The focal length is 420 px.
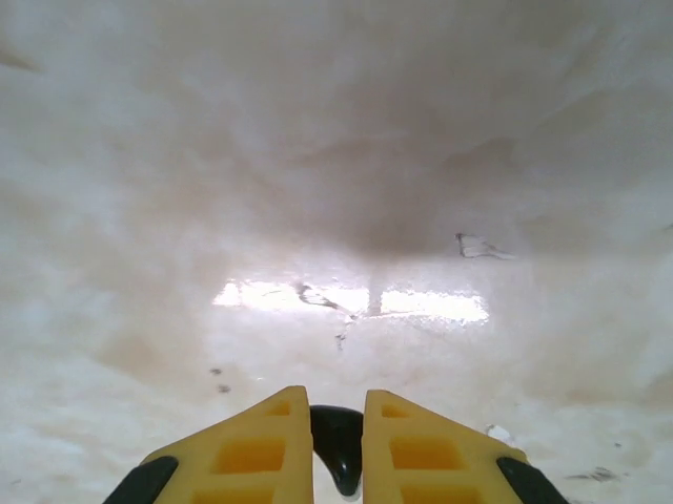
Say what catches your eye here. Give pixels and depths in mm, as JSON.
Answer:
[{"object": "black earbud", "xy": [339, 462], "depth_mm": 85}]

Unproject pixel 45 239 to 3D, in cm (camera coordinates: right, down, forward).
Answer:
(-10.1, -0.6, 14.2)

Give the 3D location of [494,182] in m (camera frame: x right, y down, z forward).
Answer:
(0.043, -0.020, 0.112)

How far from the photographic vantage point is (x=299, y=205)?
12.3 cm

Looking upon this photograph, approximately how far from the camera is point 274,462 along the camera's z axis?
71mm

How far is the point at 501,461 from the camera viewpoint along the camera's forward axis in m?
0.062

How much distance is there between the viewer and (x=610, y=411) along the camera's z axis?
0.444 feet

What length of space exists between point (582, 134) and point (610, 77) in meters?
0.014

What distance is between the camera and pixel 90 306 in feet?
0.493

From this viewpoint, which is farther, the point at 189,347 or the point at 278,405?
the point at 189,347

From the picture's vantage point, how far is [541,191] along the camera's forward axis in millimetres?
111

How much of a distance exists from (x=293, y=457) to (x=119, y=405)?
5.39 inches

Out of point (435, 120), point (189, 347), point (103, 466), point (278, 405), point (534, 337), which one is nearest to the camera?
point (278, 405)

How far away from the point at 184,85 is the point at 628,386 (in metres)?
0.163

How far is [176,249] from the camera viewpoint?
135 millimetres

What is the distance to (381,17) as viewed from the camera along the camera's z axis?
0.331ft

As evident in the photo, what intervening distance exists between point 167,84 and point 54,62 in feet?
0.113

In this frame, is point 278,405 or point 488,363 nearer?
point 278,405
